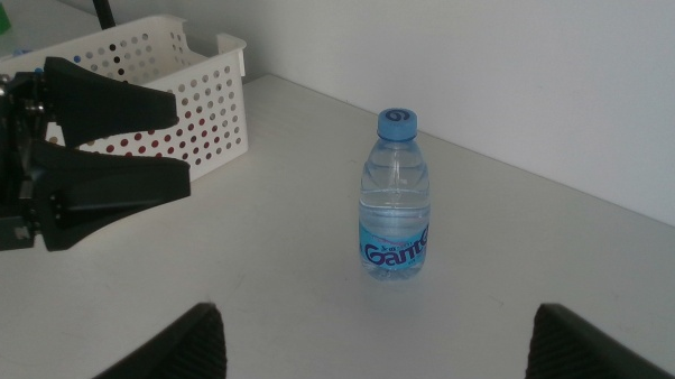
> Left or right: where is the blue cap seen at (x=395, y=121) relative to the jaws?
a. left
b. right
b
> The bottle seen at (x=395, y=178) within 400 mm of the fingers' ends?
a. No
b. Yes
b
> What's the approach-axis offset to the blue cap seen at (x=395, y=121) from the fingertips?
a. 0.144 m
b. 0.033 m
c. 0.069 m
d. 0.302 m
d
